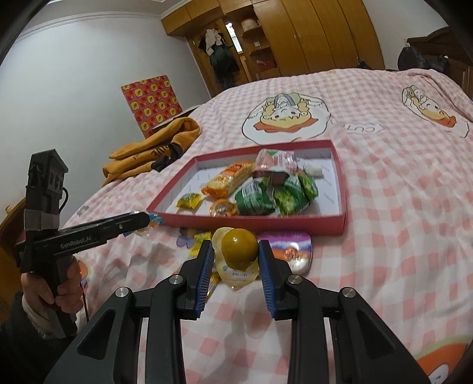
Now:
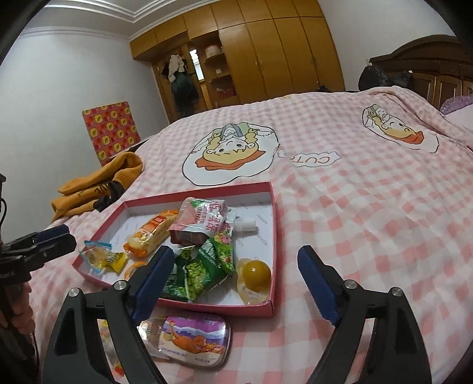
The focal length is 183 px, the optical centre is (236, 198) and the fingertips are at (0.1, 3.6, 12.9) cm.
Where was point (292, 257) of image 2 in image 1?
[354, 192]
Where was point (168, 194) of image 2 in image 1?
[238, 149]
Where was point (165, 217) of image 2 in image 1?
[242, 165]
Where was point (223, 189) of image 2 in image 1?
[290, 144]
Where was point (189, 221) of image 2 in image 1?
[270, 164]
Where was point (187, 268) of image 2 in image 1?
[276, 197]
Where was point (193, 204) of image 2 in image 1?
[269, 153]
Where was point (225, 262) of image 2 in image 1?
[310, 190]
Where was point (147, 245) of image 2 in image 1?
[228, 186]
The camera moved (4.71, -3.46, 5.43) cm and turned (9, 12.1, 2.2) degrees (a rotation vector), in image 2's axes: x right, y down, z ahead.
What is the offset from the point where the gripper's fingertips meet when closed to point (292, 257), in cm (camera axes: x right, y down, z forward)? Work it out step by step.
Same point in image 1: (354, 192)
Lens distortion: too large to triangulate
Depth ≈ 15.8 cm
Right of the camera ≈ 5.2 cm
Down from the camera ≈ 5.5 cm
From the fingertips = (right, down, depth) - fingertips = (5.2, 5.5, 15.8) - (0.1, 3.6, 12.9) = (5.1, 1.9, 2.9) cm
Between the fingers? no
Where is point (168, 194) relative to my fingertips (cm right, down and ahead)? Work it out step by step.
Same point in image 1: (238, 149)
Lens distortion: too large to triangulate
Depth ≈ 28.9 cm
Right of the camera ≈ -11.4 cm
Down from the camera ≈ -0.6 cm
From the fingertips = (right, down, depth) - fingertips = (-11.4, -0.6, 28.9) - (0.1, 3.6, 12.9) = (-11.5, -4.2, 16.0) cm
Between the fingers? no
